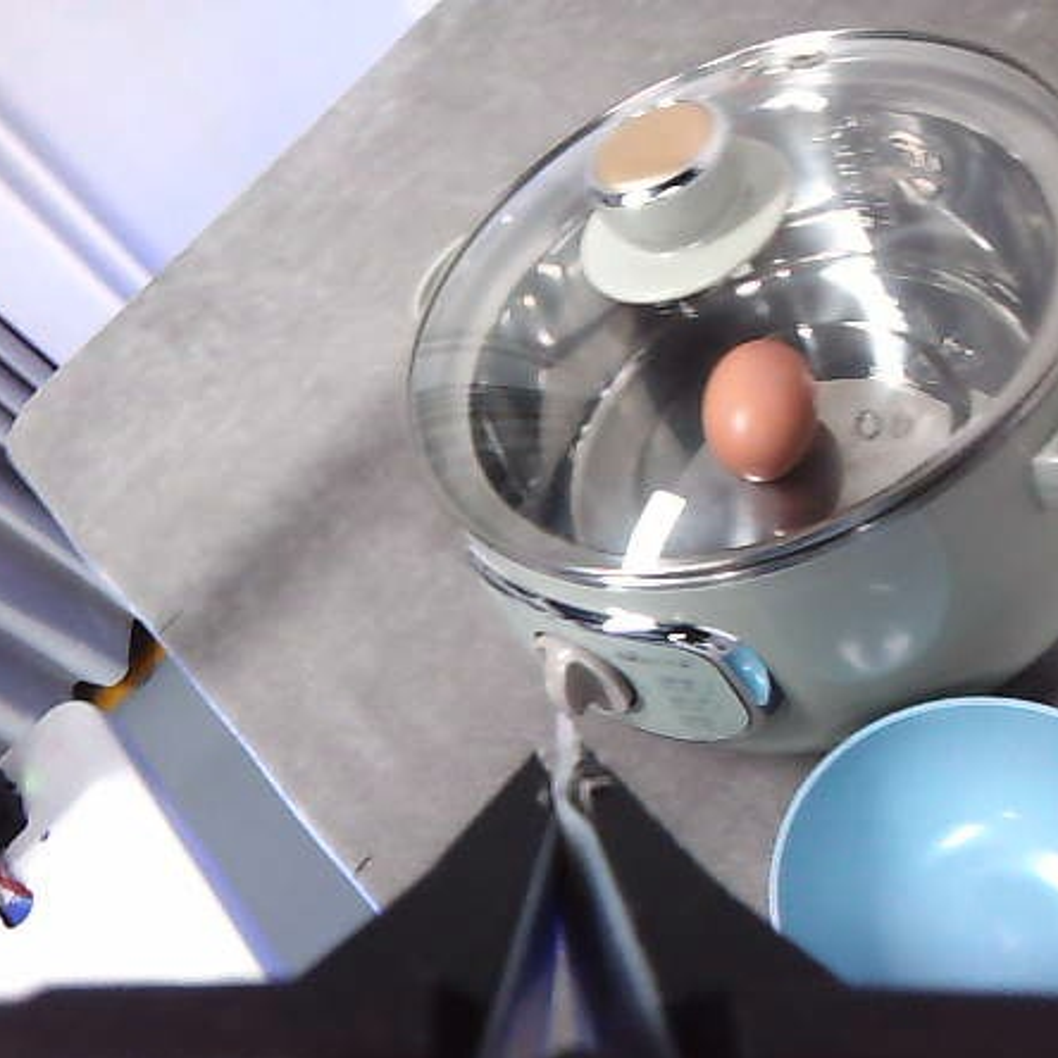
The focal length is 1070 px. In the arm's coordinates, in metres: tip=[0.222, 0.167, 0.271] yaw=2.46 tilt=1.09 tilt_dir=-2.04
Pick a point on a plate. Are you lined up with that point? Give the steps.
Plate: pixel (999, 863)
Spot straight below the gripper: below the picture
Error right in the picture ≈ 0.055 m
Error up in the picture ≈ 0.080 m
Picture right, in the arm's axes = (cos(yaw), sin(yaw)) = (cos(2.46), sin(2.46)) = (-0.777, 0.630)
Picture up, in the arm's axes = (-sin(yaw), cos(yaw)) = (-0.630, -0.777)
Move = error right * picture right + error up * picture up = 0.055 * (-0.777, 0.630) + 0.080 * (-0.630, -0.777) = (-0.093, -0.028) m
Goal = tip + move = (0.222, 0.167) + (-0.093, -0.028) = (0.129, 0.139) m
Distance to move = sqrt((-0.093)^2 + (-0.028)^2) = 0.097 m
Lined up (within 0.02 m)? 0.097 >= 0.02, so no
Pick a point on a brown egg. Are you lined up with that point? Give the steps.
Brown egg: pixel (758, 411)
Spot straight below the gripper: below the picture
Error right in the picture ≈ 0.013 m
Error up in the picture ≈ 0.220 m
Picture right, in the arm's axes = (cos(yaw), sin(yaw)) = (cos(2.46), sin(2.46)) = (-0.777, 0.630)
Picture up, in the arm's axes = (-sin(yaw), cos(yaw)) = (-0.630, -0.777)
Move = error right * picture right + error up * picture up = 0.013 * (-0.777, 0.630) + 0.220 * (-0.630, -0.777) = (-0.149, -0.163) m
Goal = tip + move = (0.222, 0.167) + (-0.149, -0.163) = (0.073, 0.004) m
Distance to move = sqrt((-0.149)^2 + (-0.163)^2) = 0.221 m
Lined up (within 0.02 m)? 0.221 >= 0.02, so no
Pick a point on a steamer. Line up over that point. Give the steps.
Steamer: pixel (904, 599)
Spot straight below the gripper: below the picture
Error right in the picture ≈ 0.046 m
Error up in the picture ≈ 0.125 m
Picture right, in the arm's axes = (cos(yaw), sin(yaw)) = (cos(2.46), sin(2.46)) = (-0.777, 0.630)
Picture up, in the arm's axes = (-sin(yaw), cos(yaw)) = (-0.630, -0.777)
Move = error right * picture right + error up * picture up = 0.046 * (-0.777, 0.630) + 0.125 * (-0.630, -0.777) = (-0.114, -0.068) m
Goal = tip + move = (0.222, 0.167) + (-0.114, -0.068) = (0.108, 0.099) m
Distance to move = sqrt((-0.114)^2 + (-0.068)^2) = 0.133 m
Already lined up (within 0.02 m)? 0.133 >= 0.02, so no
